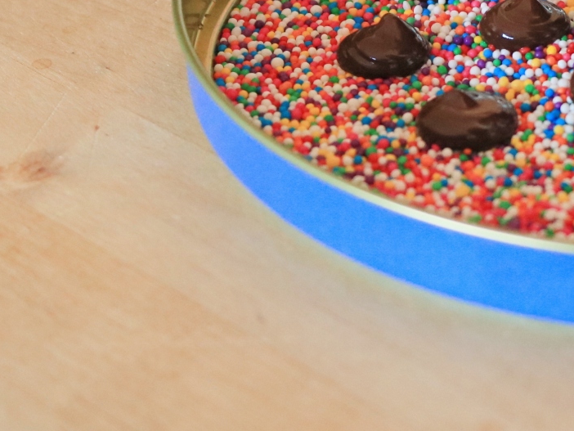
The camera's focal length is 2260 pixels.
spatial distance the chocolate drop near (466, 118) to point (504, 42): 3.3 cm.
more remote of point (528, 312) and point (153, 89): Point (153, 89).
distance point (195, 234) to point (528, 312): 6.2 cm.
